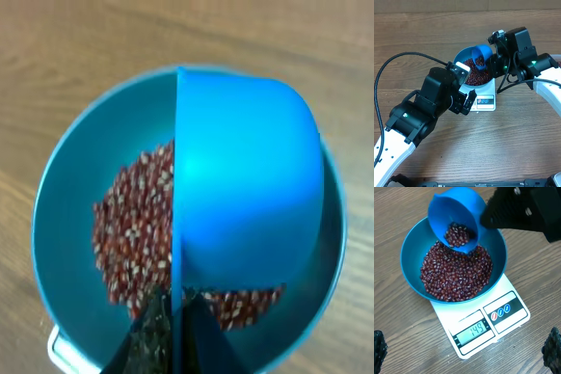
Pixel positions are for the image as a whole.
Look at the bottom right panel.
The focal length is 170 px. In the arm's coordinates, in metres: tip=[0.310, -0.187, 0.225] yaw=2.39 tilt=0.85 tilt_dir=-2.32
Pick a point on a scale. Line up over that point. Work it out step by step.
Scale: pixel (511, 311)
Where the gripper would land: (468, 348)
Gap right in the image ≈ 0.081 m
Gap up in the image ≈ 0.063 m
Image right, in the arm's axes = (cos(yaw), sin(yaw)) = (cos(2.39), sin(2.39)) = (-0.731, 0.683)
Image up, in the arm's axes = (-sin(yaw), cos(yaw)) = (-0.683, -0.731)
Move = gap right × image right + gap up × image up = 0.081 × (-0.731, 0.683) + 0.063 × (-0.683, -0.731) = (-0.102, 0.009) m
New position = tip + move = (0.310, -0.187) + (-0.102, 0.009) = (0.208, -0.178) m
Length of the move = √((-0.102)² + 0.009²) = 0.102 m
Already lined up (within 0.02 m)? 0.102 ≥ 0.02, so no
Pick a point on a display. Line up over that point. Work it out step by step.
Display: pixel (472, 328)
Where the gripper would land: (468, 348)
Gap right in the image ≈ 0.007 m
Gap up in the image ≈ 0.033 m
Image right, in the arm's axes = (cos(yaw), sin(yaw)) = (cos(2.39), sin(2.39)) = (-0.731, 0.683)
Image up, in the arm's axes = (-sin(yaw), cos(yaw)) = (-0.683, -0.731)
Move = gap right × image right + gap up × image up = 0.007 × (-0.731, 0.683) + 0.033 × (-0.683, -0.731) = (-0.028, -0.019) m
New position = tip + move = (0.310, -0.187) + (-0.028, -0.019) = (0.282, -0.206) m
Length of the move = √((-0.028)² + (-0.019)²) = 0.034 m
Already lined up (within 0.02 m)? 0.034 ≥ 0.02, so no
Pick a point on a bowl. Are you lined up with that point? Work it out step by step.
Bowl: pixel (410, 264)
Where the gripper would land: (468, 348)
Gap right in the image ≈ -0.098 m
Gap up in the image ≈ 0.130 m
Image right, in the arm's axes = (cos(yaw), sin(yaw)) = (cos(2.39), sin(2.39)) = (-0.731, 0.683)
Image up, in the arm's axes = (-sin(yaw), cos(yaw)) = (-0.683, -0.731)
Move = gap right × image right + gap up × image up = -0.098 × (-0.731, 0.683) + 0.130 × (-0.683, -0.731) = (-0.017, -0.162) m
New position = tip + move = (0.310, -0.187) + (-0.017, -0.162) = (0.293, -0.349) m
Length of the move = √((-0.017)² + (-0.162)²) = 0.163 m
Lined up (within 0.02 m)? 0.163 ≥ 0.02, so no
